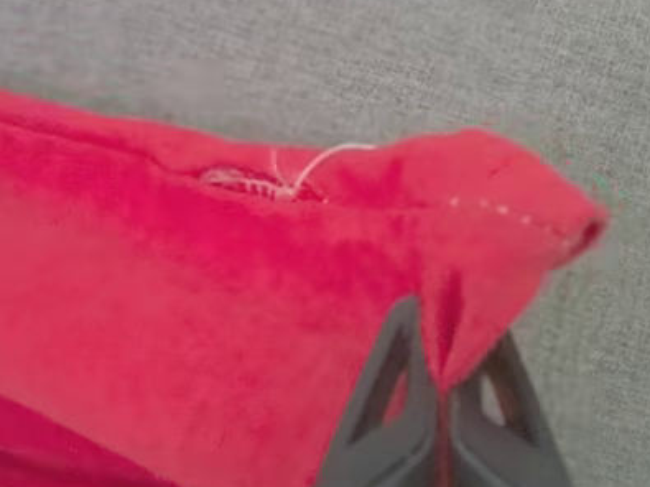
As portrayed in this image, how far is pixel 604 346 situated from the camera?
7.36 inches

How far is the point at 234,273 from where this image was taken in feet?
0.606

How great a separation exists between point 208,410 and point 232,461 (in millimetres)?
12

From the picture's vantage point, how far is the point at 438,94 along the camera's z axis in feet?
0.685

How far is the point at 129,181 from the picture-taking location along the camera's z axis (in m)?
0.194

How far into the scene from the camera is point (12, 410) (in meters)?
0.189

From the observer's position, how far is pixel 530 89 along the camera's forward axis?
0.207m

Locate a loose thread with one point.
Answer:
[313,163]

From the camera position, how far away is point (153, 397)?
176 mm

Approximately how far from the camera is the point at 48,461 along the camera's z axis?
18.6 cm

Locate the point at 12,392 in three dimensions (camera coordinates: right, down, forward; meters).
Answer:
(-0.064, 0.031, 0.181)

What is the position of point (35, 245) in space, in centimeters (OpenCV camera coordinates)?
(-6.4, 0.0, 19.2)
